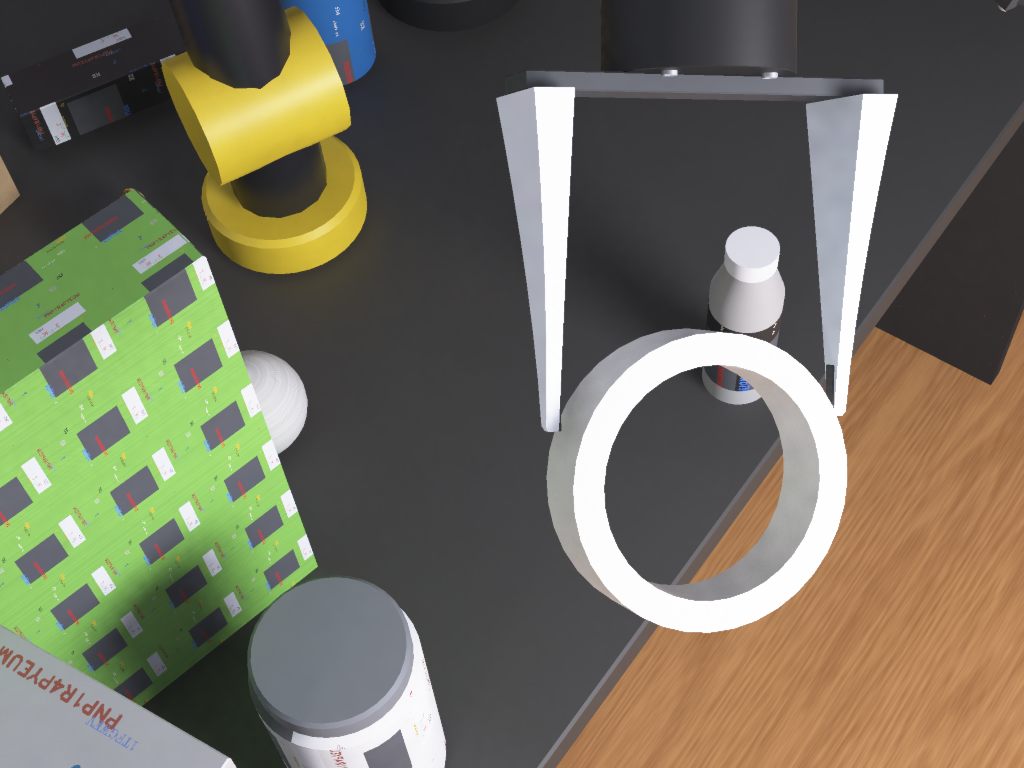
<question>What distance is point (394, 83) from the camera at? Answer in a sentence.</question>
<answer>In this image, the depth of point (394, 83) is roughly 1099 mm.</answer>
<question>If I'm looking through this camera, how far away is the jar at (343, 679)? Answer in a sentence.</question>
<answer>The jar at (343, 679) has a depth from the camera of 685 mm.</answer>
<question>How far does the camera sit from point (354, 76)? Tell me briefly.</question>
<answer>The scene depth at point (354, 76) is 1090 mm.</answer>
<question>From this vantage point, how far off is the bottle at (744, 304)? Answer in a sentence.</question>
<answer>The image puts the bottle at (744, 304) at a depth of 849 mm.</answer>
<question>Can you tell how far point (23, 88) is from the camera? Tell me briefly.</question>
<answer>The distance from the camera to point (23, 88) is 1063 mm.</answer>
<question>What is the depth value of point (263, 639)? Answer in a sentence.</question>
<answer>From where the picture was taken, point (263, 639) is about 699 mm away.</answer>
